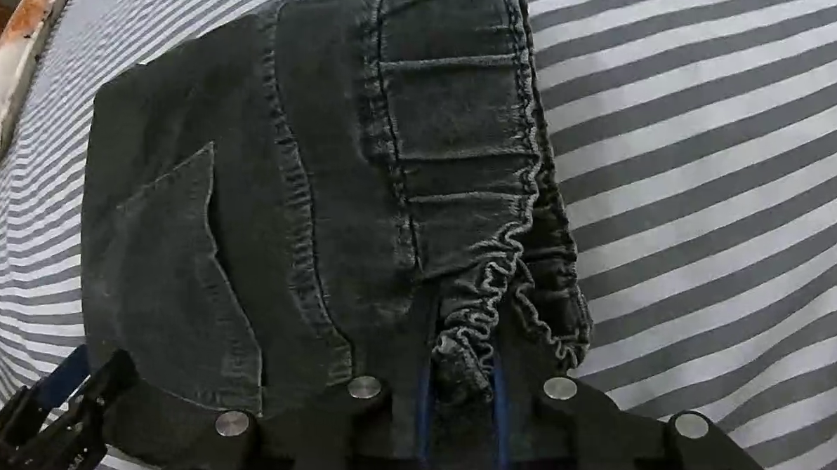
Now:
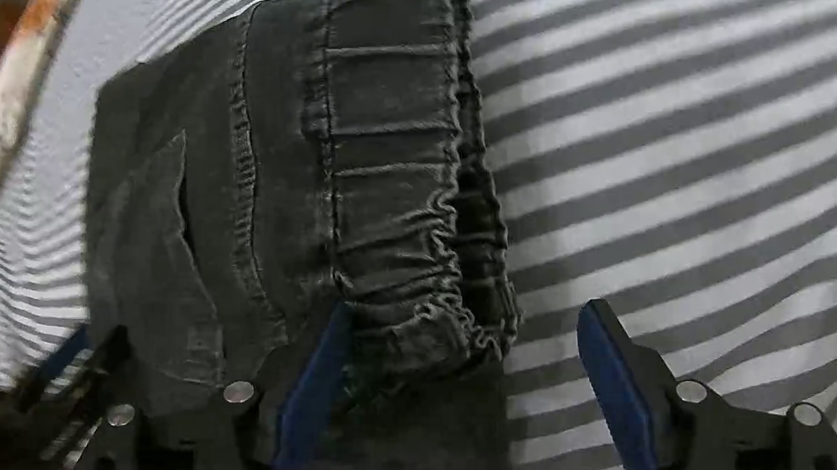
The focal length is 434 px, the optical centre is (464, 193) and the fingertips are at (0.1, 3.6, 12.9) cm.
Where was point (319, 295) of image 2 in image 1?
[402, 319]
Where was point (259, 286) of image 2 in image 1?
[324, 313]
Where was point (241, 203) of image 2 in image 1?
[298, 226]
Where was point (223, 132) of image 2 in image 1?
[264, 148]
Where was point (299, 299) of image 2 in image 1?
[377, 325]
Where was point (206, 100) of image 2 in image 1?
[234, 111]
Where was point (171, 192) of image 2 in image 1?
[199, 209]
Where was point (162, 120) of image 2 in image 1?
[177, 128]
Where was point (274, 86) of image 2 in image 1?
[319, 100]
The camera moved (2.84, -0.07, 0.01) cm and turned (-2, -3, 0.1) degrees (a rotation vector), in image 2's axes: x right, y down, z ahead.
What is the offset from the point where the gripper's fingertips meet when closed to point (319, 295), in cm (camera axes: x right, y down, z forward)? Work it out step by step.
Same point in image 1: (402, 319)
Lens distortion: small
Corrected for the turn = (402, 319) rotated by (2, 3, -0.1) degrees = (426, 302)
Shift in x = 426 - 319 = 107 px
Pixels from centre = 426 - 464 = -38 px
Depth = (focal length * move right - pixels from centre * move ahead) / shift = (434 * 2.84 - (-38) * 0.01) / 107 = (1232.56 - (-0.38)) / 107 = 1232.94 / 107 = 11.5 cm
Right of the camera ≈ -4.1 cm
Down from the camera ≈ 2.9 cm
From the fingertips = (right, down, depth) - fingertips = (-4.1, 2.9, 11.5) - (0.1, 3.6, 12.9) = (-4.2, -0.7, -1.4) cm
If I closed now, would that point be between the fingertips? maybe
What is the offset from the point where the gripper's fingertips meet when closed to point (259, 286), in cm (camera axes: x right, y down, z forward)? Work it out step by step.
Same point in image 1: (324, 313)
Lens distortion: too large to triangulate
Estimated depth ≈ 13.5 cm
Right of the camera ≈ -7.1 cm
Down from the camera ≈ 3.2 cm
From the fingertips = (right, down, depth) - fingertips = (-7.1, 3.2, 13.5) - (0.1, 3.6, 12.9) = (-7.2, -0.4, 0.6) cm
If I closed now, would that point be between the fingertips? no
